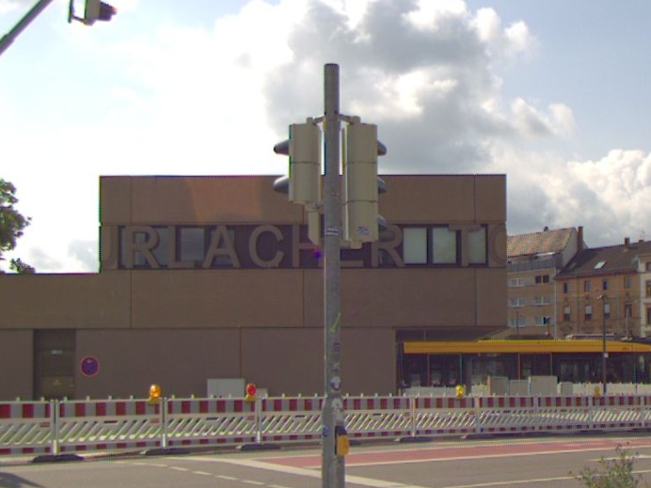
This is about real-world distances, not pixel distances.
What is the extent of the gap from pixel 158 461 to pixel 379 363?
15.5m

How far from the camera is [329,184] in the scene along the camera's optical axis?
6.49 metres

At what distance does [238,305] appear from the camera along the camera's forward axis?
29.4 m

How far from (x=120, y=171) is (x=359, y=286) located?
8.30 metres

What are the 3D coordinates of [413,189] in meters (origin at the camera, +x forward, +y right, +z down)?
(29.57, 2.82, -1.63)

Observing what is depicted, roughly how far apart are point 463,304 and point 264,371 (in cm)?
657

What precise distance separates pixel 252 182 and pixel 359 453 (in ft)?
51.8

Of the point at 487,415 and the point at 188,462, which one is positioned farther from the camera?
the point at 487,415

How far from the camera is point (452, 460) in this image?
14466 millimetres

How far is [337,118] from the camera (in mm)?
6707

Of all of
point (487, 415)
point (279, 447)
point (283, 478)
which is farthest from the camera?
point (487, 415)

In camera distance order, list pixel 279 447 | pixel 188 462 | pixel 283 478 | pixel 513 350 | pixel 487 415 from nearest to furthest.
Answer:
1. pixel 283 478
2. pixel 188 462
3. pixel 279 447
4. pixel 487 415
5. pixel 513 350

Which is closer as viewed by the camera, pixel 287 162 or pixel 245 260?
pixel 287 162

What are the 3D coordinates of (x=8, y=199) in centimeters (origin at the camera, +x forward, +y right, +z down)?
(7961, -2624, -341)

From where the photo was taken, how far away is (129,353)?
1152 inches

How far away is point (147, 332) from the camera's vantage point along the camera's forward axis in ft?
96.3

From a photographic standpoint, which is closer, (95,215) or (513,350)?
(95,215)

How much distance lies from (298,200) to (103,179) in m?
24.6

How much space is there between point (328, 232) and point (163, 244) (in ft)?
78.2

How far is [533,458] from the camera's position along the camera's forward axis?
14771 mm

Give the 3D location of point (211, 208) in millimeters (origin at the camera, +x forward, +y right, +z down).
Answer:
(29756, -3571, -1057)

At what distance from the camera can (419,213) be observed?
2949 cm

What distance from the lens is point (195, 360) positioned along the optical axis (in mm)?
29196
